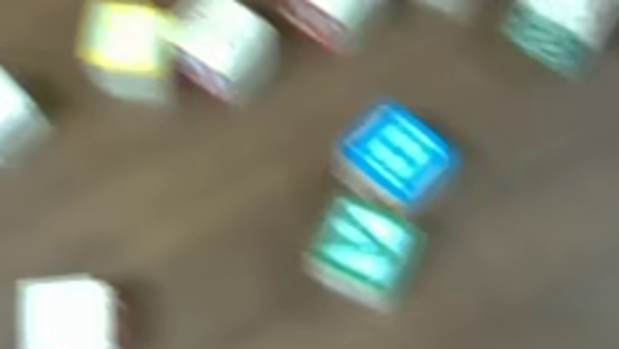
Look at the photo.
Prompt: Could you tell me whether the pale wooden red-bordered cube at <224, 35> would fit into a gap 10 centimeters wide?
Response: Yep

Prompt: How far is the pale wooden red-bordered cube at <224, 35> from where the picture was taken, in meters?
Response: I'd estimate 0.352 meters.

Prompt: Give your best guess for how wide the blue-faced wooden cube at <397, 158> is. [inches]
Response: Around 1.6 inches, I'd say.

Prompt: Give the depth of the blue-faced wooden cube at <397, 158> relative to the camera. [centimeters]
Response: About 32.9 centimeters.

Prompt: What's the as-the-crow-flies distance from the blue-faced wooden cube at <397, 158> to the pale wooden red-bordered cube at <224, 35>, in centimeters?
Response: roughly 8.8 centimeters

